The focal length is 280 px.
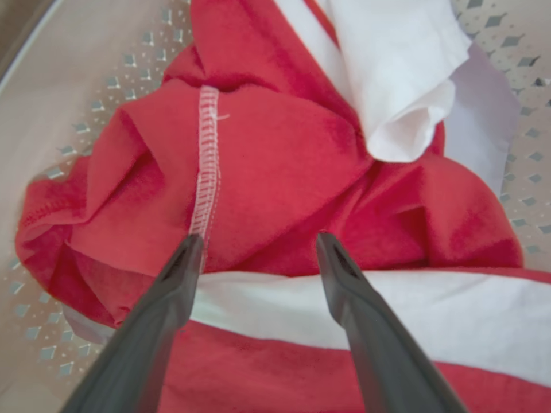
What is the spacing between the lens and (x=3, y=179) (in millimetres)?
112

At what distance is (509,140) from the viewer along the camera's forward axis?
167 millimetres

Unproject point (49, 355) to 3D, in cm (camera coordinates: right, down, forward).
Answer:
(-12.4, 8.2, 13.7)

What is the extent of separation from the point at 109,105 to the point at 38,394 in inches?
5.97

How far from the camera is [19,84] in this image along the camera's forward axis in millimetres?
96

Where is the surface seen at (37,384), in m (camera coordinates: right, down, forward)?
(-0.120, 0.090, 0.123)

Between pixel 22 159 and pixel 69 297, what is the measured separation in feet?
0.290

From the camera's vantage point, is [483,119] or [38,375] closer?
[38,375]

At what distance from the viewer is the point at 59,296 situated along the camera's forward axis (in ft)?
0.509

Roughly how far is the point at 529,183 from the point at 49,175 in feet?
0.842

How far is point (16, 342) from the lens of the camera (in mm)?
126

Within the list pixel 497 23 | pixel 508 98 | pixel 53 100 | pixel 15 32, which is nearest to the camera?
pixel 15 32

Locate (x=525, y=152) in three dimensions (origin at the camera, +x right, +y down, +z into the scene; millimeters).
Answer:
(138, -30, 160)

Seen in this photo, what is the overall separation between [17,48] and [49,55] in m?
0.011

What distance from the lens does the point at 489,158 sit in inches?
6.99

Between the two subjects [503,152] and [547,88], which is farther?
[503,152]

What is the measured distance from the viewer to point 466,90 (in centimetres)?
17.0

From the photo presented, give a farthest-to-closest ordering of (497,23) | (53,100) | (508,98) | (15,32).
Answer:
(508,98), (497,23), (53,100), (15,32)

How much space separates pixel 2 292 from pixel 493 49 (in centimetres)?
27.7

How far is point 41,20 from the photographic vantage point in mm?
90

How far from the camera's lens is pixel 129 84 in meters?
0.144

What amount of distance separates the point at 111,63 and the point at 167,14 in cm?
3.7
